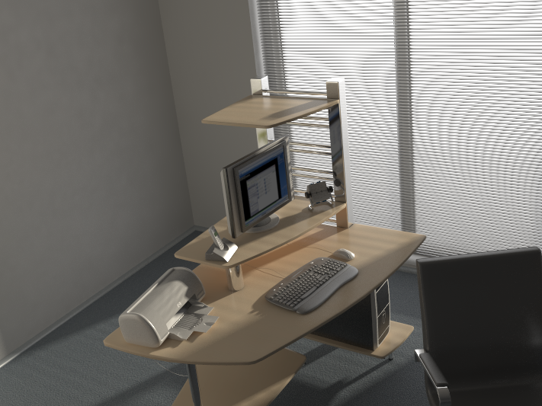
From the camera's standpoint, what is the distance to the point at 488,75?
3975 millimetres

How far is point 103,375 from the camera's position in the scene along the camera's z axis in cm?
397

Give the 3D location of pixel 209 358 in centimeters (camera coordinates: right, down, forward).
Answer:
(-26, 65, 282)

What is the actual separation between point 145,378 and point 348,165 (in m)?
1.69

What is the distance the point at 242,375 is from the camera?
11.2 feet

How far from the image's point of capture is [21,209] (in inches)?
163

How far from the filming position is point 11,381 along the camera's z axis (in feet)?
13.1

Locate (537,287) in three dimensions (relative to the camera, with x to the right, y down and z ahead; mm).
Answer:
(1054, 334, 2758)

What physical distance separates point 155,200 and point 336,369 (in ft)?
6.87

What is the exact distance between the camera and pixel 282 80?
15.9 ft

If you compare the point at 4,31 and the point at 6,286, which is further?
the point at 6,286

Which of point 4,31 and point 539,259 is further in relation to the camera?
point 4,31

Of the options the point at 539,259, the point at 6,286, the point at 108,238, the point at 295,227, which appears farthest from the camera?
the point at 108,238

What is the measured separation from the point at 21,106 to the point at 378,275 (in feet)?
7.73

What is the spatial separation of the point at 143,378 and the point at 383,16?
8.51 feet

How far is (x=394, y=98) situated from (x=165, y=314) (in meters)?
2.18

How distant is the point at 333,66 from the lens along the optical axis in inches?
176

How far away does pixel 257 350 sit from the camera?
112 inches

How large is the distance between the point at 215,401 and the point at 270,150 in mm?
1256

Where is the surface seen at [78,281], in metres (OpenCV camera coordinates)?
(-1.34, 0.54, 4.63)

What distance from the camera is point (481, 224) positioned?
4.37 meters

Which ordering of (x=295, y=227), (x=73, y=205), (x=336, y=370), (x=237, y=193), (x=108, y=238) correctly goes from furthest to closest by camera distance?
(x=108, y=238)
(x=73, y=205)
(x=336, y=370)
(x=295, y=227)
(x=237, y=193)

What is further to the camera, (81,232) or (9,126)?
(81,232)
